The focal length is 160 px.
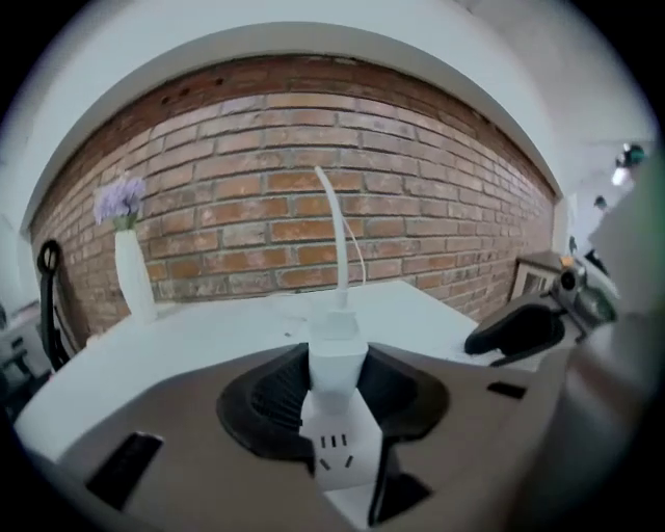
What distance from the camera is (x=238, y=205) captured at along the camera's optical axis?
1.086 feet

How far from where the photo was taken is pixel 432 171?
404 millimetres

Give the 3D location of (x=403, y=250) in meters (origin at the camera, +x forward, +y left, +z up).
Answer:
(0.440, -0.212, 0.043)

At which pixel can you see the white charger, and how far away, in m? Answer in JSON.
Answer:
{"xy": [338, 354], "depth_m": 0.075}

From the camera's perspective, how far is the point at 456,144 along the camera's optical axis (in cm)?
39.8

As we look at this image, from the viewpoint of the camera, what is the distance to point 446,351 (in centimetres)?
16.8

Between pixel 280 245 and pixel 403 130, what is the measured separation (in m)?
0.493

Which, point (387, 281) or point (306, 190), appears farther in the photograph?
point (387, 281)

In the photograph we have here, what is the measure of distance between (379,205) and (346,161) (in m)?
0.143

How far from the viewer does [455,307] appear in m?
0.557

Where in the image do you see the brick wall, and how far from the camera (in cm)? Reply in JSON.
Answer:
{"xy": [416, 209], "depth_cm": 41.9}

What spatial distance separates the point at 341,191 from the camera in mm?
370

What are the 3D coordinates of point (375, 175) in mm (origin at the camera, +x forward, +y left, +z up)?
(375, -115, 241)

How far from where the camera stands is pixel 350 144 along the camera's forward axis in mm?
346

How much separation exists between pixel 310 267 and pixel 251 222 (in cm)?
18.1

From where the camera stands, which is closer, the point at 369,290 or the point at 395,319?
the point at 395,319

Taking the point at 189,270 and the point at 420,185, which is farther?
the point at 420,185

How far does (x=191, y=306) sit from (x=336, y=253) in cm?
42.2

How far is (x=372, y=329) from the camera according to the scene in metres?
0.243
